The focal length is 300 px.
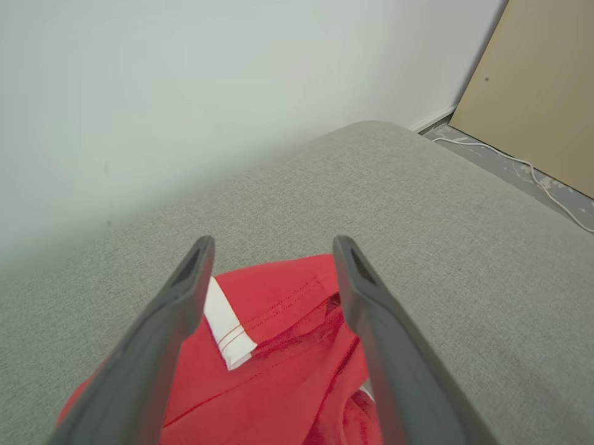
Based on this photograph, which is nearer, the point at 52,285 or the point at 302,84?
the point at 52,285

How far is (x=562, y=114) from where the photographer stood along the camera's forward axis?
100.7 cm

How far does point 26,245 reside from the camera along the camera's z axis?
35.4 cm

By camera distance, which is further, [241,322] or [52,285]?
[52,285]

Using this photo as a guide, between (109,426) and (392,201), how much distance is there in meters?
0.381

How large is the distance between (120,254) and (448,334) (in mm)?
318

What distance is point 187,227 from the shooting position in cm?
32.7

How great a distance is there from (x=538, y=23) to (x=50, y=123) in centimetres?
132.8

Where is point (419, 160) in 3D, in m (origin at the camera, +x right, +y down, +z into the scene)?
(0.188, -0.096, 0.482)

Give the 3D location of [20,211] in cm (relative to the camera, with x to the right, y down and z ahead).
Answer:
(-32.9, -1.3, 32.6)

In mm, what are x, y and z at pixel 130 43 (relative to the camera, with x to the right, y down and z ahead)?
(-186, -202, 315)

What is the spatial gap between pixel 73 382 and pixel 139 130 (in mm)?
299

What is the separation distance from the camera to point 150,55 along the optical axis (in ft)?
1.109

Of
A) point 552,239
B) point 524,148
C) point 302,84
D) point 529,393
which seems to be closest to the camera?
point 529,393

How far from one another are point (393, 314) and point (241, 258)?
0.780 ft

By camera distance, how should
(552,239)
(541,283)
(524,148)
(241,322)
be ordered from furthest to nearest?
1. (524,148)
2. (552,239)
3. (541,283)
4. (241,322)

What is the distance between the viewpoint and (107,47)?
30.1 cm

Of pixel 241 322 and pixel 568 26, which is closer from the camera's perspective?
pixel 241 322

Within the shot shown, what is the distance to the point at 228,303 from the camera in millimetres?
197

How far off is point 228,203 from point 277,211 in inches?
2.39

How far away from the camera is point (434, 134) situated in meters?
1.294

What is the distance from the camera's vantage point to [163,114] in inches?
15.37

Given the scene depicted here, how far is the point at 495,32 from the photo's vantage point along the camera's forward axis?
1.053 m
